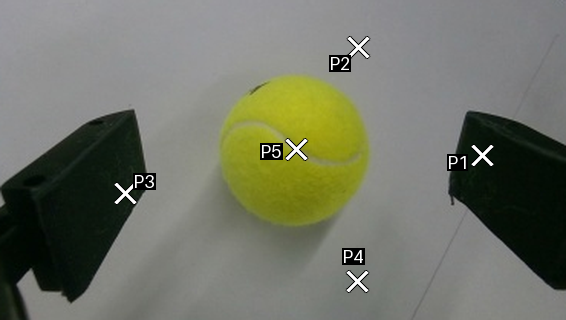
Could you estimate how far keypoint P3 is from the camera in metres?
Maybe 0.081 m.

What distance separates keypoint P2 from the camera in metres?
Close to 0.231 m.

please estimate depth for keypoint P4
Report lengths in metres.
Its depth is about 0.170 m.

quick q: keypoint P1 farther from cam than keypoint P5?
nope

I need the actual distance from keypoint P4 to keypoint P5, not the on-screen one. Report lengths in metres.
approx 0.087 m

